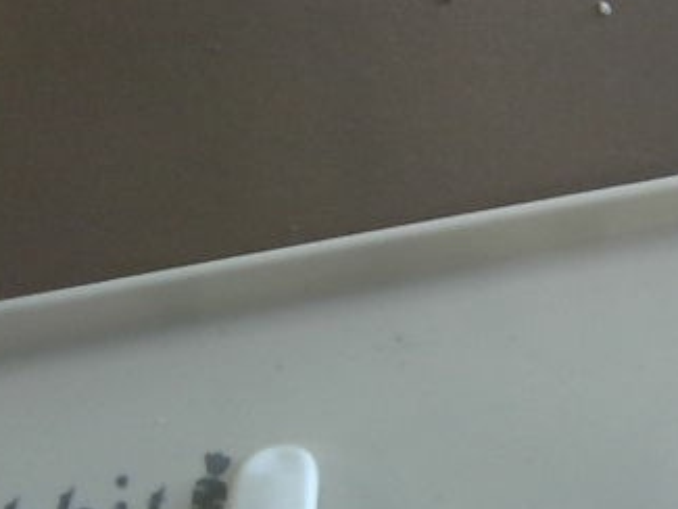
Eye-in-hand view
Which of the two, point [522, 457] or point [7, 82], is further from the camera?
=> Point [7, 82] is deeper.
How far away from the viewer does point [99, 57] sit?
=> About 228 millimeters.
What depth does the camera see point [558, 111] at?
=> 213 millimeters or so.
